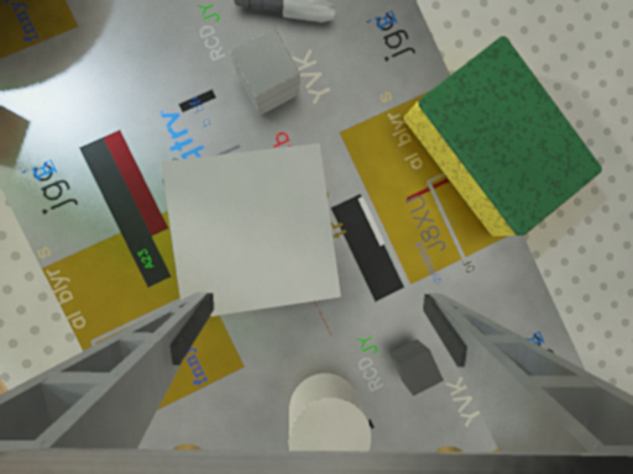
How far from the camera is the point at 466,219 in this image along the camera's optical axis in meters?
0.222

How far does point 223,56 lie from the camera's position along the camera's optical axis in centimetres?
21.1

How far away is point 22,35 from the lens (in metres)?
0.203

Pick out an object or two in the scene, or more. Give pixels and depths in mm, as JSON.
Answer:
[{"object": "cylinder", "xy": [328, 416], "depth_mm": 182}, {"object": "cube", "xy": [416, 367], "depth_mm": 198}, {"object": "tile", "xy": [252, 227], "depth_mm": 204}, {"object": "sponge", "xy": [503, 141], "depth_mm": 192}, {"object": "plug", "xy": [294, 8], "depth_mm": 204}]

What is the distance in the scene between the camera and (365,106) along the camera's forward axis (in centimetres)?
21.7

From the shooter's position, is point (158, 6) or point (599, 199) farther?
point (599, 199)

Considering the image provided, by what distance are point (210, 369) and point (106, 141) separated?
153 mm

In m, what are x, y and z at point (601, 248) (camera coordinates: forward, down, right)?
(0.229, 0.008, 0.191)

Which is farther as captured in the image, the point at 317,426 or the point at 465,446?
the point at 465,446

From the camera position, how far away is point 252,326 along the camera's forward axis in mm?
212

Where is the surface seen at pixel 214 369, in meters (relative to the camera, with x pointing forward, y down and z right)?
(0.210, 0.082, -0.063)

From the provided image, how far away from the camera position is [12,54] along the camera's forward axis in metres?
0.203

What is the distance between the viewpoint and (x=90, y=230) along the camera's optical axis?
205 millimetres

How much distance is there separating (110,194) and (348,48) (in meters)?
0.172

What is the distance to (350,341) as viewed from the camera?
21.6cm

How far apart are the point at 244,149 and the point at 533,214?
0.173 m

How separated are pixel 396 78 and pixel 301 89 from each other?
0.062 meters

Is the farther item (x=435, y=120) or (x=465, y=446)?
(x=465, y=446)
